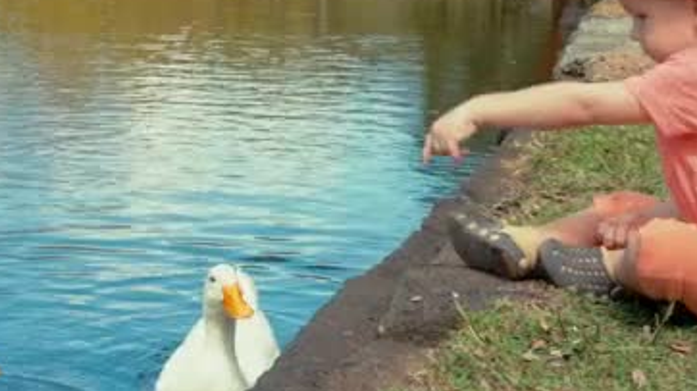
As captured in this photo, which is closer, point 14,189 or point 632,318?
point 632,318

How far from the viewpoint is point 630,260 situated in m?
4.92

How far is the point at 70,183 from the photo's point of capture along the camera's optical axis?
1067cm

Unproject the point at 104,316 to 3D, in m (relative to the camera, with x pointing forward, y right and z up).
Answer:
(7.92, -1.10, -0.55)

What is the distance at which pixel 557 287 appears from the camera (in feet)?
17.5

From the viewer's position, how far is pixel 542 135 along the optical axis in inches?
357

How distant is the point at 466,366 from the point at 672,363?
1.76ft

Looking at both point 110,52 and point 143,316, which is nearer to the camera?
point 143,316

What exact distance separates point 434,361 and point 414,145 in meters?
7.65

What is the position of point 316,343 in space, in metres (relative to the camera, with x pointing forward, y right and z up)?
(5.41, -0.10, -0.46)

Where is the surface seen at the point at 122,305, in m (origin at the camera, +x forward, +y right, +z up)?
(8.09, -1.04, -0.51)

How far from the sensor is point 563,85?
14.9 ft

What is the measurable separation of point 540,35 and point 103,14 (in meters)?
5.53

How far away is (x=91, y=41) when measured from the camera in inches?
741

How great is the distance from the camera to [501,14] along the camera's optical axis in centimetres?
2356

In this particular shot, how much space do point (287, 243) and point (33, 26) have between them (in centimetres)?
1152

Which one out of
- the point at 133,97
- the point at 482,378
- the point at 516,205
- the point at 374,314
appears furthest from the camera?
the point at 133,97

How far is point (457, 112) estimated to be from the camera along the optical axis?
4.36 meters

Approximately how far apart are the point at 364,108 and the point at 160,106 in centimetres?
163

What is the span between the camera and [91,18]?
21.6 m

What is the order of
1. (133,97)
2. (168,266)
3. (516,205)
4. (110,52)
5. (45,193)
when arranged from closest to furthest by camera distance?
(516,205) < (168,266) < (45,193) < (133,97) < (110,52)

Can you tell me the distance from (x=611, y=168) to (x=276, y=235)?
7.38 feet
